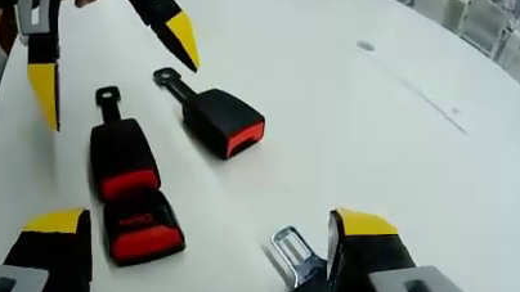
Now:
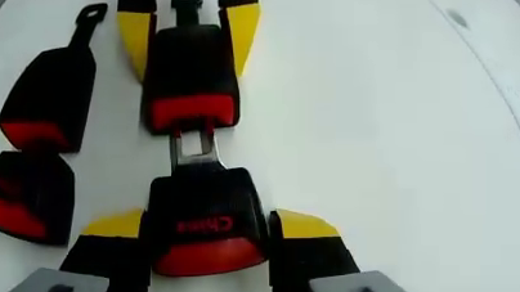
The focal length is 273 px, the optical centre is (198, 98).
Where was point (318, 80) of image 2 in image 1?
[275, 108]
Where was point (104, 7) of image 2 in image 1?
[110, 85]
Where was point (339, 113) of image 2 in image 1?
[295, 123]
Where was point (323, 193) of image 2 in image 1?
[305, 165]
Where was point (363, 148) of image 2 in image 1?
[316, 137]
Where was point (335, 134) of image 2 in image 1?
[297, 134]
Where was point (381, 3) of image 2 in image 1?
[298, 47]
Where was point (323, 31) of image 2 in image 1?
[267, 77]
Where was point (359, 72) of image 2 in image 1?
[298, 97]
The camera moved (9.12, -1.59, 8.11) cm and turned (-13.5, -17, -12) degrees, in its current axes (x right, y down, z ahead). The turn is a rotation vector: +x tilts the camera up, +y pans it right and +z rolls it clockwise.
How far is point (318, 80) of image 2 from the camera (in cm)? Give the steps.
Same point in image 1: (275, 108)
Lens distortion: too large to triangulate
Estimated depth ≈ 18.5 cm
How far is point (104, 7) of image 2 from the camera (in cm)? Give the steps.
Same point in image 1: (110, 85)
Lens distortion: too large to triangulate
Estimated depth ≈ 23.8 cm
